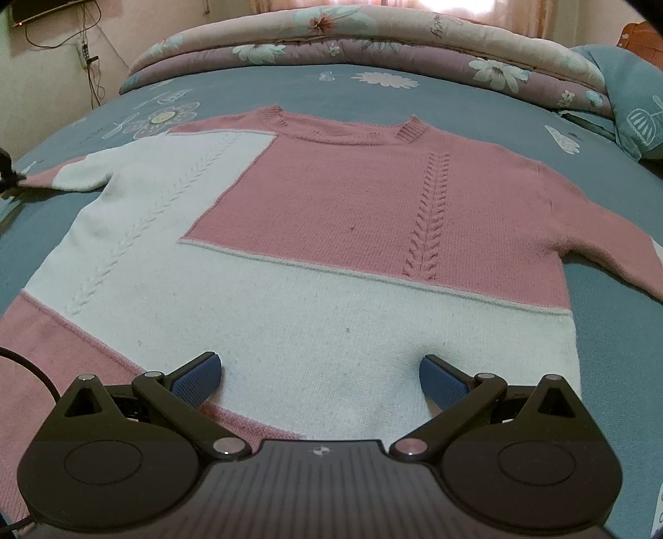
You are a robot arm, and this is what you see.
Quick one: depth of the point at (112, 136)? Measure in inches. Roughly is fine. 18
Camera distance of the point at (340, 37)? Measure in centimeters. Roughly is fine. 67
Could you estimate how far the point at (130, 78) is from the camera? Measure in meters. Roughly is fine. 0.90
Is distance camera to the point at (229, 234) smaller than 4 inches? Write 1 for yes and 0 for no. 0
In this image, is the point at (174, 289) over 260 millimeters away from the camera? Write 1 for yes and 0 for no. 0
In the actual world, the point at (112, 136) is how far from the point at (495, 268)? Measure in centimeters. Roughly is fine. 65
